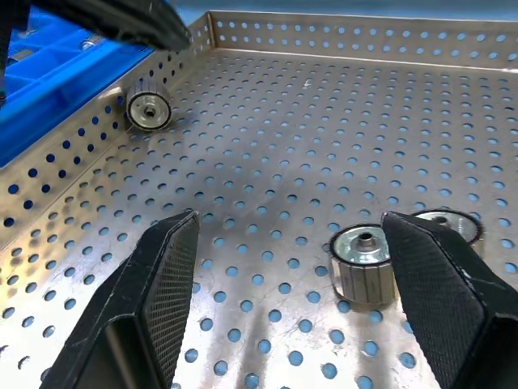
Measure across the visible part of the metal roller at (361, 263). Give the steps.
Real size: about 4.0 cm
Opposite edges: (358, 224), (365, 303)
Size in the image = sqrt((365 - 358)^2 + (303 - 224)^2) = 79 px
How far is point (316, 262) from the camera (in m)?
0.177
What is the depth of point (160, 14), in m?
0.147
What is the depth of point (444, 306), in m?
0.069
